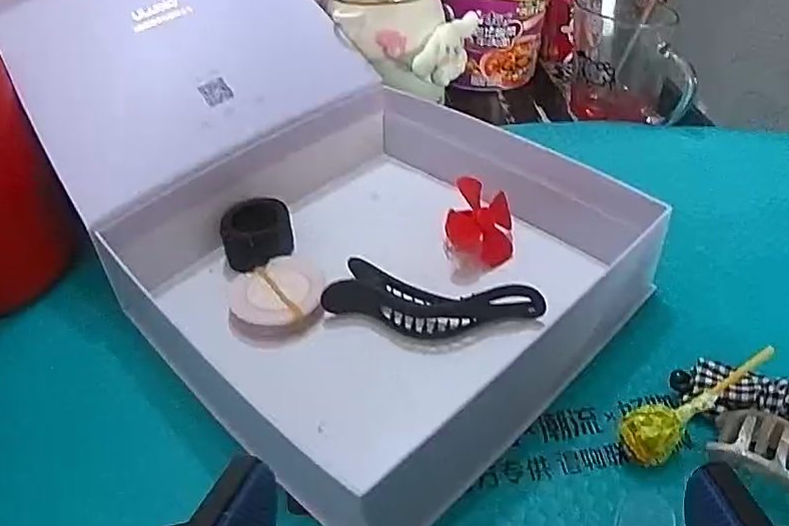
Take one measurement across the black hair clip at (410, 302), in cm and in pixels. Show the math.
Physical size ~ 9.8 cm
Opposite edges: (326, 289), (514, 319)
Size in pixels = sqrt((514 - 326)**2 + (319 - 289)**2) = 190 px
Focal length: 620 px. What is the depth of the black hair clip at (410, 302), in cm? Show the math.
Distance = focal length * physical size / size in pixels = 620 * 9.8 / 190 = 32.0 cm
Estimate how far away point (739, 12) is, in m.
0.761
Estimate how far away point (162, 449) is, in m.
0.255
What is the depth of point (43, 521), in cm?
21.9
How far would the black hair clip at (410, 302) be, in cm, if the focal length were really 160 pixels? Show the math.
Distance = focal length * physical size / size in pixels = 160 * 9.8 / 190 = 8.3 cm
